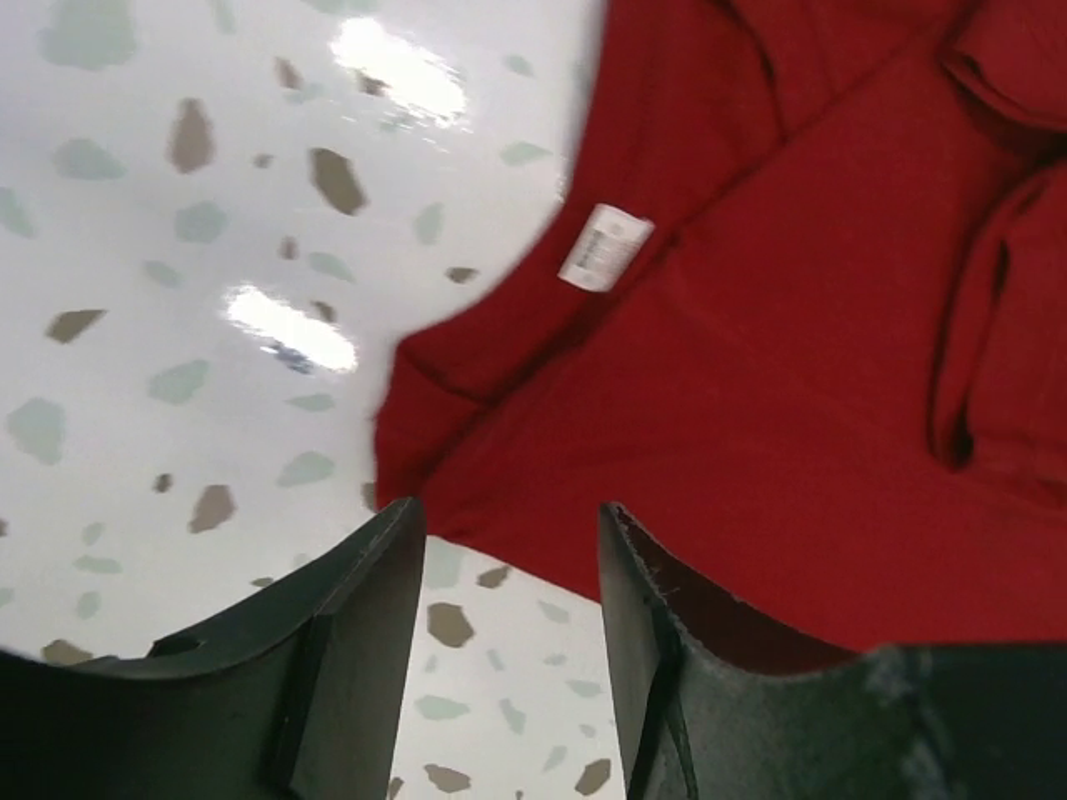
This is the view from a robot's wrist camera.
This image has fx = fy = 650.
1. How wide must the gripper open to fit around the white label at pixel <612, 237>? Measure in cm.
approx. 1.7 cm
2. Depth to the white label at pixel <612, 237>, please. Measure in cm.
approx. 20.8 cm
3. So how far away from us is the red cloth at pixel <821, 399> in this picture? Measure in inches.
approx. 9.1 in
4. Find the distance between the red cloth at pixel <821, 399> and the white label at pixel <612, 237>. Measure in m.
approx. 0.095 m
